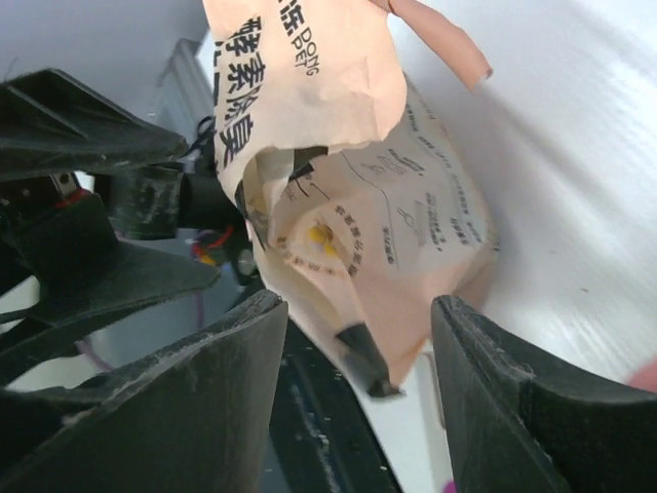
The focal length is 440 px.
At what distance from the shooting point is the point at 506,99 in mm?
301

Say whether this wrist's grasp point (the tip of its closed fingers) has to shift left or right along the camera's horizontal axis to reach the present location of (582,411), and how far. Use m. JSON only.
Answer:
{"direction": "right", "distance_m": 0.019}

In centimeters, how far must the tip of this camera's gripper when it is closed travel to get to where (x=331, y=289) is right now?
3.3

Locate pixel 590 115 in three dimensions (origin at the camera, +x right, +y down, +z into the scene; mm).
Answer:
(163, -81, 261)

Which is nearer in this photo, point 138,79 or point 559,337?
point 559,337

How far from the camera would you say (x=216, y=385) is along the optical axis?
8.5cm

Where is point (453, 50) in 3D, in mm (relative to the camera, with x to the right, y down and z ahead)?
(49, -76, 169)

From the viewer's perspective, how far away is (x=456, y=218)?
24.6 centimetres

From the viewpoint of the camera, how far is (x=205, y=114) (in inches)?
23.53

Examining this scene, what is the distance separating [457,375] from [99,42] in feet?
2.26

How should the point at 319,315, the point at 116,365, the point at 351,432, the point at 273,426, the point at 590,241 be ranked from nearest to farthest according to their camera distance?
the point at 319,315 < the point at 590,241 < the point at 351,432 < the point at 273,426 < the point at 116,365

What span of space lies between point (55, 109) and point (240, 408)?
189 mm

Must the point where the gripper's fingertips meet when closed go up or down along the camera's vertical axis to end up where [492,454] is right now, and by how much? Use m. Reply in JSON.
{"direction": "down", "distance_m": 0.022}

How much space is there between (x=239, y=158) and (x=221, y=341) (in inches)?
5.07

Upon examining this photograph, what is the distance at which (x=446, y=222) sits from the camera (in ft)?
0.78

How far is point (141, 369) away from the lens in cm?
8.2

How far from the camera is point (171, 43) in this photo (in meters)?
0.66

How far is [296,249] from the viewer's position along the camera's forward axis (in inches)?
7.53

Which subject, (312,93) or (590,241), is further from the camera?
(590,241)

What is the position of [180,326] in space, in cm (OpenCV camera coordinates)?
(-20.7, 11.2, 64.2)

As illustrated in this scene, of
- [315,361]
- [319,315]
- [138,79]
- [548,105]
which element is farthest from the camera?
[138,79]

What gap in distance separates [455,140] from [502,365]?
10.88 inches

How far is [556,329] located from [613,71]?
16.2 cm

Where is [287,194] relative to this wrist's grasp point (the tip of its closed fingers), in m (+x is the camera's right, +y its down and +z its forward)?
(-0.028, -0.041, 0.054)

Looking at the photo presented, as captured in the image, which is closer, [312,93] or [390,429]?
[312,93]

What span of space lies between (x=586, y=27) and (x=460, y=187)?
0.436 feet

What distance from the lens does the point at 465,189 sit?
0.26m
